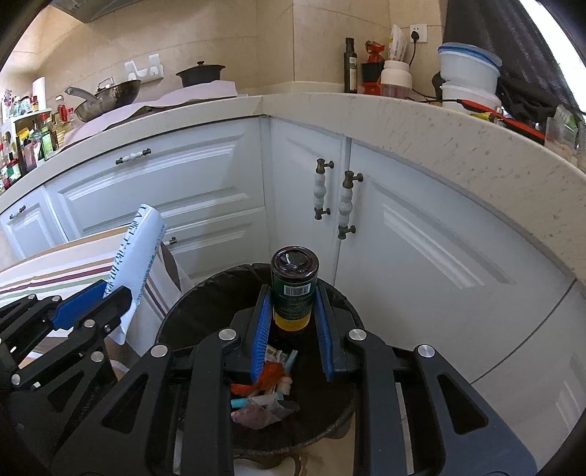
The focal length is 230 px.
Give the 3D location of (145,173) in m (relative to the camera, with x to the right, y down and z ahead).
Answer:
(-0.442, -0.188, 0.551)

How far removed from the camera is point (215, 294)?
33.1 cm

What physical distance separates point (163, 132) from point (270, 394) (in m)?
0.673

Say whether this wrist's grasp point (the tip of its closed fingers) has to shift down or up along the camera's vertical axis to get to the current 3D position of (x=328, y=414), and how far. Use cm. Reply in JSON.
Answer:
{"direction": "down", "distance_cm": 18.1}

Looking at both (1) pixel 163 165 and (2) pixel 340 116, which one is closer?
(2) pixel 340 116

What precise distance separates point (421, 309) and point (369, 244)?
13.2cm

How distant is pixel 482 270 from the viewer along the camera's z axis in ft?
0.532

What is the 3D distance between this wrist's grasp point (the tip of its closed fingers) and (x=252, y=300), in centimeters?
25.9

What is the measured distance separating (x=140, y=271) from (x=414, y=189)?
276mm

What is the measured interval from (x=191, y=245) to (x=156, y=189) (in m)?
0.243

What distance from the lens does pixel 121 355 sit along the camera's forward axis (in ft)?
0.496

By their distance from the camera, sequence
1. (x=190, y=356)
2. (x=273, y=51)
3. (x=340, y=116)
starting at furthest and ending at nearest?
(x=273, y=51) > (x=340, y=116) > (x=190, y=356)

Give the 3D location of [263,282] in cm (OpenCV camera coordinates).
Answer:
(-4.8, 7.4, 35.4)

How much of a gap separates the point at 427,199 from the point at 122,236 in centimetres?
45.5

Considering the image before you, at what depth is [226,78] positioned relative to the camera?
2.985 feet

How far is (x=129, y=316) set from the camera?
11.7 cm

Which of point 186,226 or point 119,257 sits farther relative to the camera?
point 186,226

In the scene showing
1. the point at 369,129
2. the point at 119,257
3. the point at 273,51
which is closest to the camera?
the point at 119,257

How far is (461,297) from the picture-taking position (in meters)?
0.190

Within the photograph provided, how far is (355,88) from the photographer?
65.0cm

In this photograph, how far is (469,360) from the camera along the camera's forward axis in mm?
175

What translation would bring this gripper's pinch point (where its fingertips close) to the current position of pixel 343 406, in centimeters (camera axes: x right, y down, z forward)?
(5.3, 14.7, 6.0)

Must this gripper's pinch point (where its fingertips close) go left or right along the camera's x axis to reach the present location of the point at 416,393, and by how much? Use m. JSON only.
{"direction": "right", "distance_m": 0.037}

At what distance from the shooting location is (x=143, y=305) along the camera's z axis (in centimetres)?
24.4

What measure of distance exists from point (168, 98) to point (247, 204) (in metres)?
0.469

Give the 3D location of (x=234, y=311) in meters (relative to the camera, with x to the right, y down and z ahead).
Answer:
(-0.101, 0.127, 0.358)

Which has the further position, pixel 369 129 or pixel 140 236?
pixel 369 129
